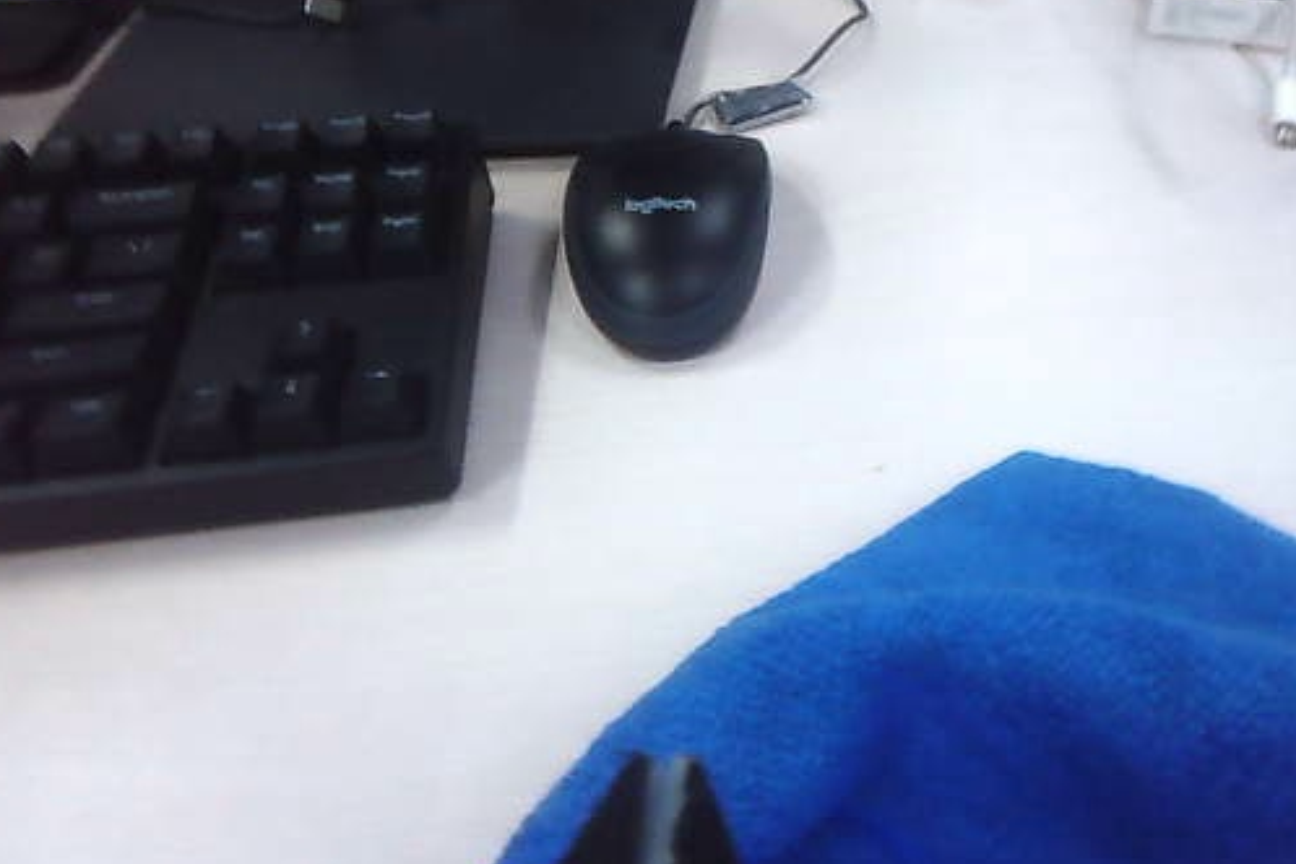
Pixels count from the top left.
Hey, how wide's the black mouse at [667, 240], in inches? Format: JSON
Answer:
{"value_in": 2.3}
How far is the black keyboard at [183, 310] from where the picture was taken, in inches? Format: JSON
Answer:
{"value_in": 12.0}
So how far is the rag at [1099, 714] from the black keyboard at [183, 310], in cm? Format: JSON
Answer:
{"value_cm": 24.9}
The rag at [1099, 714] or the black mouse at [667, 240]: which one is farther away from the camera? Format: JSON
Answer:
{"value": "black mouse"}
